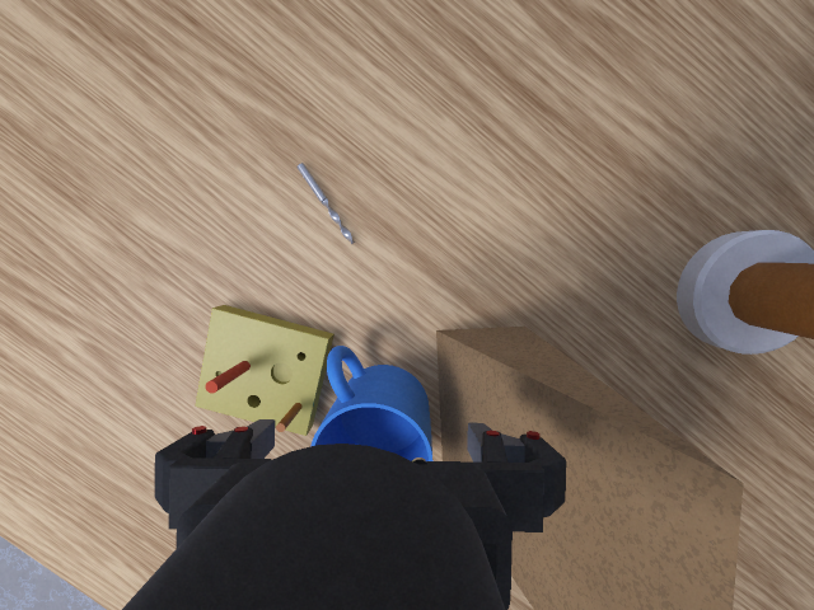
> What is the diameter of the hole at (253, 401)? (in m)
0.011
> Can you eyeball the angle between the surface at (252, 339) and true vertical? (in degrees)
90
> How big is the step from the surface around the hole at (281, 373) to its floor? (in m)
0.005
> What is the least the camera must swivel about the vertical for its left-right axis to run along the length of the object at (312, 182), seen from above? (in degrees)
56
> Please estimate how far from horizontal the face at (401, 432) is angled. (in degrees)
0
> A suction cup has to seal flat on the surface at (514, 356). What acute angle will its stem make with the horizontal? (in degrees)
0
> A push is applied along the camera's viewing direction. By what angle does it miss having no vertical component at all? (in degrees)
81
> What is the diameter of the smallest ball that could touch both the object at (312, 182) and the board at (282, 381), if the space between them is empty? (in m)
0.074
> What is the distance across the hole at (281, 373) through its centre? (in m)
0.018
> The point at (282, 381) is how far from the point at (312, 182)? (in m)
0.158
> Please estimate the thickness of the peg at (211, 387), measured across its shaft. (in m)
0.008
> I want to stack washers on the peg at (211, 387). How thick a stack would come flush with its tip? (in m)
0.045
